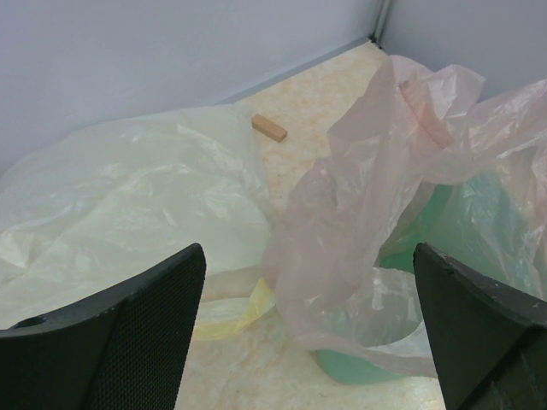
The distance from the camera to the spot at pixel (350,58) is 884 mm.
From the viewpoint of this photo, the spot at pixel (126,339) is 89 mm away.
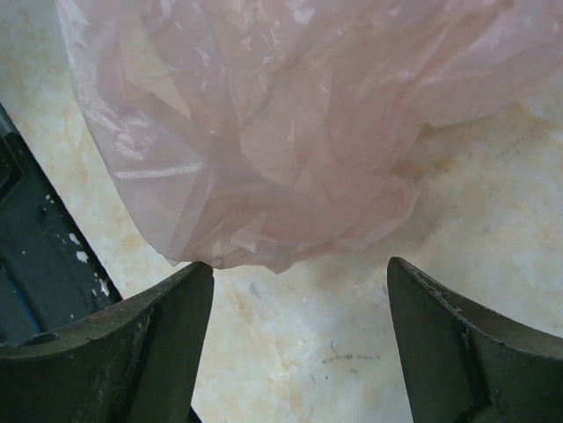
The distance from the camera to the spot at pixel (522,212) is 189 mm.
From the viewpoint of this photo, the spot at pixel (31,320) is 288 mm away.
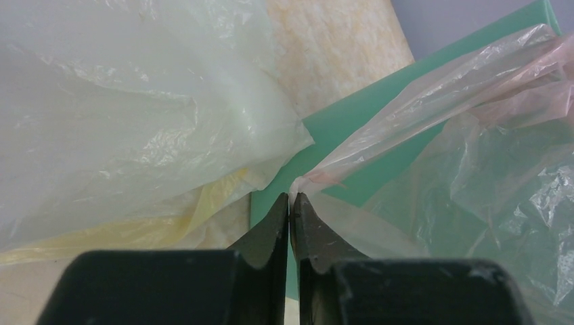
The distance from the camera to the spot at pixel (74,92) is 90 mm.
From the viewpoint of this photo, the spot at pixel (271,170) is 267 mm away.
